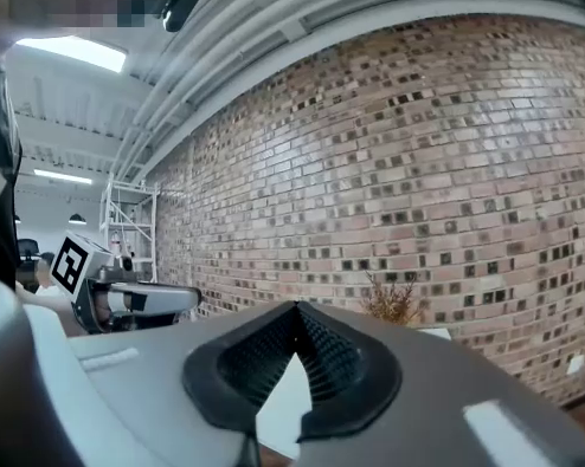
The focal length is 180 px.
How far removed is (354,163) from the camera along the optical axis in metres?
0.754

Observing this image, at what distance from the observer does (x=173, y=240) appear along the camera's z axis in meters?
1.702

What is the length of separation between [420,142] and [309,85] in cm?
73.2

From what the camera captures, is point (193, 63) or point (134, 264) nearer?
point (193, 63)

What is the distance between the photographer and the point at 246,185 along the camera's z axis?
1.115m

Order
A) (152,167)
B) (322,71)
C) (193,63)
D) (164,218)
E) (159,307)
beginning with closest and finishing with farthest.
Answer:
(159,307)
(322,71)
(193,63)
(164,218)
(152,167)

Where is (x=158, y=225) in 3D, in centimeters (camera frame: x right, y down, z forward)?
(-171.4, -7.6, 199.7)

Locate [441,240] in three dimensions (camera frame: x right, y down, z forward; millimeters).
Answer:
(573, 39, 574)

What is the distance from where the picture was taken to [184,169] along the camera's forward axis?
1632mm

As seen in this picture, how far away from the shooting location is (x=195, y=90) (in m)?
1.205

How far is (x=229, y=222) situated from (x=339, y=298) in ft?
2.789

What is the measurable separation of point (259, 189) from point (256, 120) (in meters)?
0.525

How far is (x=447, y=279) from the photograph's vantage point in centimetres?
55.9

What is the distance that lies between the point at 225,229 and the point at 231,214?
122 mm

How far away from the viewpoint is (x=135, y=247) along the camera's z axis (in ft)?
7.806

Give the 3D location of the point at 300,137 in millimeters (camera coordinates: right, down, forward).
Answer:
(41, -529, 906)

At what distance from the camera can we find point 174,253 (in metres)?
1.682

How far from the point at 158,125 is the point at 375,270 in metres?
2.545

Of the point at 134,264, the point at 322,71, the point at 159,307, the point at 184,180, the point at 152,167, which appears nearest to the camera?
the point at 159,307

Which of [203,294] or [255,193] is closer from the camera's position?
[255,193]

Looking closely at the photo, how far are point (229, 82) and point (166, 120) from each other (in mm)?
854

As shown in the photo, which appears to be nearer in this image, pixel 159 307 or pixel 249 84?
pixel 159 307

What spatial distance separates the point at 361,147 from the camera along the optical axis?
28.84 inches
